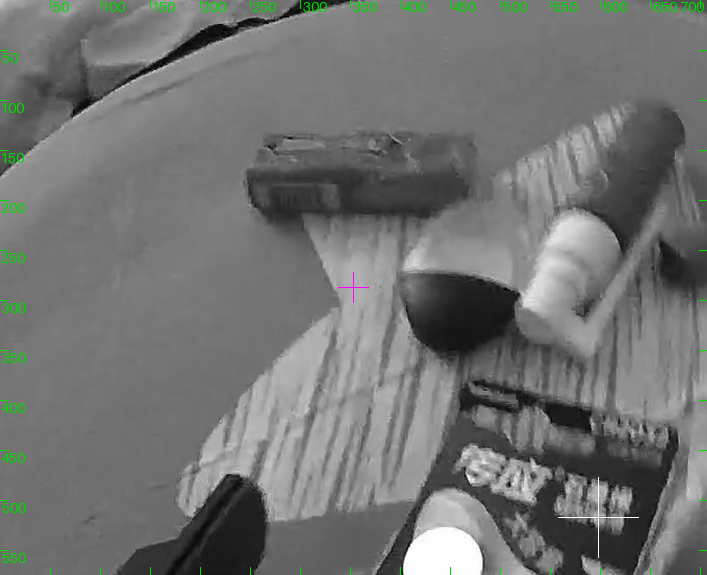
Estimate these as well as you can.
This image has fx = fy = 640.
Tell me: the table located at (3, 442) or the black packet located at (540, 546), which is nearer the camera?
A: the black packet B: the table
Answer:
A
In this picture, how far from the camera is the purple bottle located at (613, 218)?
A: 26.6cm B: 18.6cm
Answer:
B
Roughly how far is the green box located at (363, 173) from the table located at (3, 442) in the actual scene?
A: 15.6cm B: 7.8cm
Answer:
A
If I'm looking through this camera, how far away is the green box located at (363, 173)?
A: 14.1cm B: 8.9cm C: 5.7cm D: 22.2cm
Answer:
D
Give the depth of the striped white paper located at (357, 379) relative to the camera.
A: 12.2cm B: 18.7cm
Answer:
B
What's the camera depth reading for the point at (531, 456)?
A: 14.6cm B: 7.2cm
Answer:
A
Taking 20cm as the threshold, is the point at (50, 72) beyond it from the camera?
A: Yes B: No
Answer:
A
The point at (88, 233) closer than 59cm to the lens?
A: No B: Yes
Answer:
B
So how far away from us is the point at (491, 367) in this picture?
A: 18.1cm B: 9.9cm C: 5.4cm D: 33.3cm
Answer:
A
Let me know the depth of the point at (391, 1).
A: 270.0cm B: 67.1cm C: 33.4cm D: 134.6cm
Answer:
C
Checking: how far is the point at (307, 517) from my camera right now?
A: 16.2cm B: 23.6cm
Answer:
A
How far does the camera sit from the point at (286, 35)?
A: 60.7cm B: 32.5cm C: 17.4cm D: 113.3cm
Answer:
B
